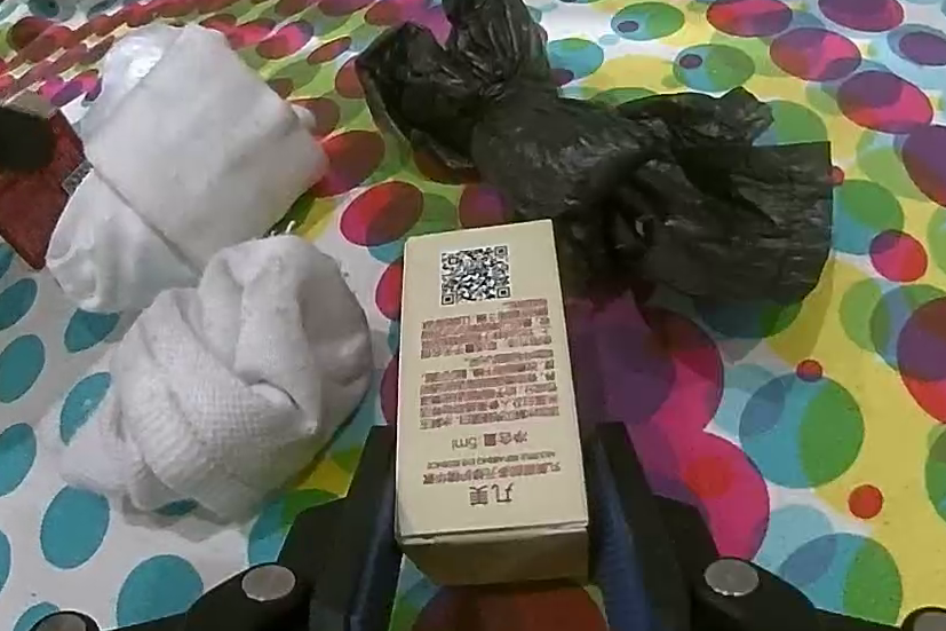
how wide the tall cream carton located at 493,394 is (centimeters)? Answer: Roughly 2.8 cm.
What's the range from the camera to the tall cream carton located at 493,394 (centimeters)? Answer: I'd estimate 10.8 cm.
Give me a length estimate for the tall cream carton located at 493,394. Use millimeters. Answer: About 61 mm.
